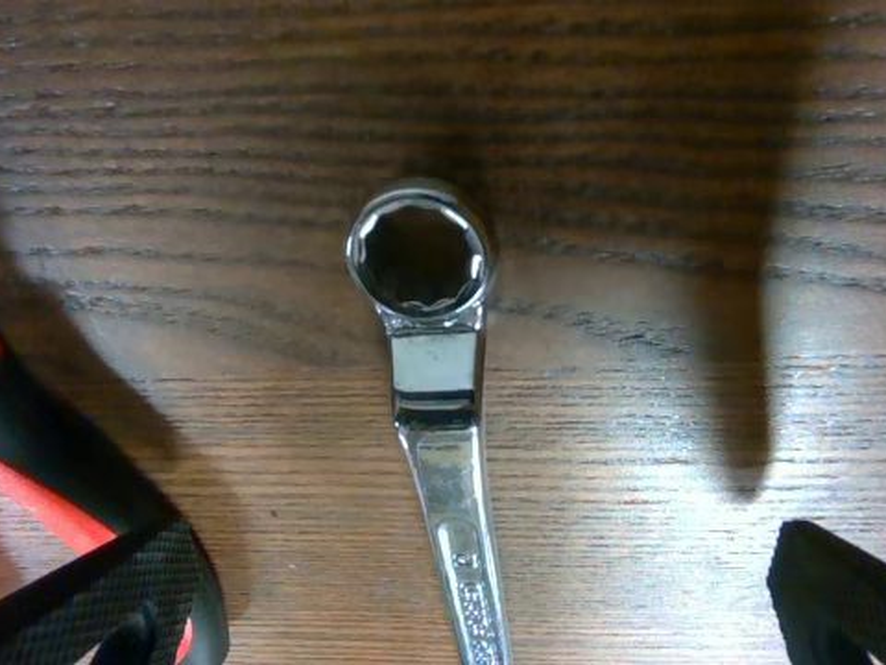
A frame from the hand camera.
The pliers is at a depth of 4 inches.
Measured left/right from the fingertips, the pliers sits 3 inches left.
